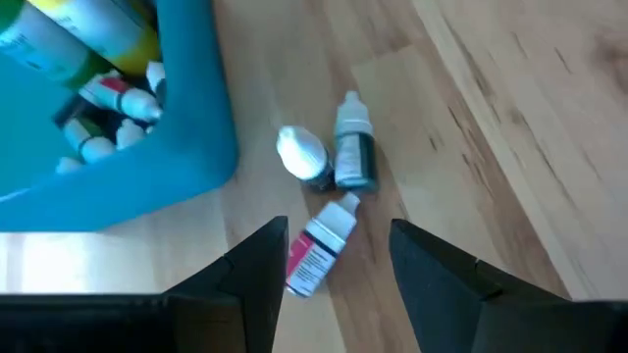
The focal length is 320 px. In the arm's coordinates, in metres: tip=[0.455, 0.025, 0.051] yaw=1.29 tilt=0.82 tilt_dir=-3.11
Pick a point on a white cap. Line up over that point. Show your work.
White cap: pixel (301, 156)
Spot straight below the gripper: (364, 253)
Offset right in the picture: about -0.015 m
Offset up in the picture: about 0.032 m
Picture right, in the arm's axes = (cos(yaw), sin(yaw)) = (cos(1.29), sin(1.29)) = (0.277, 0.961)
Picture up, in the arm's axes = (-sin(yaw), cos(yaw)) = (-0.961, 0.277)
Move = offset right * picture right + offset up * picture up = -0.015 * (0.277, 0.961) + 0.032 * (-0.961, 0.277) = (-0.035, -0.006) m
Target = tip + move = (0.455, 0.025) + (-0.035, -0.006) = (0.420, 0.019) m
Length of the move = sqrt((-0.035)^2 + (-0.006)^2) = 0.036 m
Lined up before the move (within 0.02 m)? 0.036 >= 0.02, so no
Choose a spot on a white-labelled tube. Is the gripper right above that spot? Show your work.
White-labelled tube: pixel (316, 256)
Spot straight below the gripper: (364, 253)
Offset right in the picture: about -0.017 m
Offset up in the picture: about -0.004 m
Picture right, in the arm's axes = (cos(yaw), sin(yaw)) = (cos(1.29), sin(1.29)) = (0.277, 0.961)
Picture up, in the arm's axes = (-sin(yaw), cos(yaw)) = (-0.961, 0.277)
Move = offset right * picture right + offset up * picture up = -0.017 * (0.277, 0.961) + (-0.004) * (-0.961, 0.277) = (-0.001, -0.017) m
Target = tip + move = (0.455, 0.025) + (-0.001, -0.017) = (0.454, 0.008) m
Length of the move = sqrt((-0.001)^2 + (-0.017)^2) = 0.017 m
Lined up (within 0.02 m)? 0.017 < 0.02, so yes
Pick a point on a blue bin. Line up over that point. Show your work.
Blue bin: pixel (186, 147)
Spot straight below the gripper: (364, 253)
Offset right in the picture: about -0.066 m
Offset up in the picture: about 0.040 m
Picture right, in the arm's axes = (cos(yaw), sin(yaw)) = (cos(1.29), sin(1.29)) = (0.277, 0.961)
Picture up, in the arm's axes = (-sin(yaw), cos(yaw)) = (-0.961, 0.277)
Move = offset right * picture right + offset up * picture up = -0.066 * (0.277, 0.961) + 0.040 * (-0.961, 0.277) = (-0.057, -0.052) m
Target = tip + move = (0.455, 0.025) + (-0.057, -0.052) = (0.398, -0.027) m
Length of the move = sqrt((-0.057)^2 + (-0.052)^2) = 0.077 m
Lined up before the move (within 0.02 m)? 0.077 >= 0.02, so no
